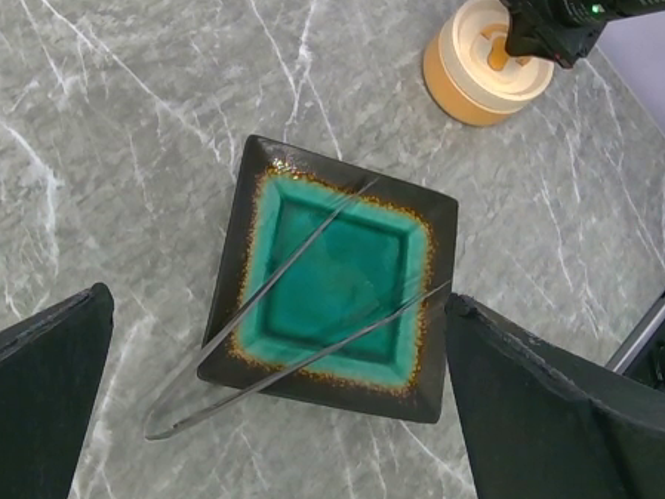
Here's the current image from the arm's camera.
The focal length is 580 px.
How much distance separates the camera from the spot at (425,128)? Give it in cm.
The depth is 59.5 cm.
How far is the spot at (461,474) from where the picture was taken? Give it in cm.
Roughly 51.3 cm.
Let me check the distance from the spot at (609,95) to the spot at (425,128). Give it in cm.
My estimate is 28.3 cm.
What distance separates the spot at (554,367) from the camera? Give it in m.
Around 0.097 m.
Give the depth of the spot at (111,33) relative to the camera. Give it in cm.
Approximately 48.5 cm.
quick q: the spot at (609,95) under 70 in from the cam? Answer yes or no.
yes
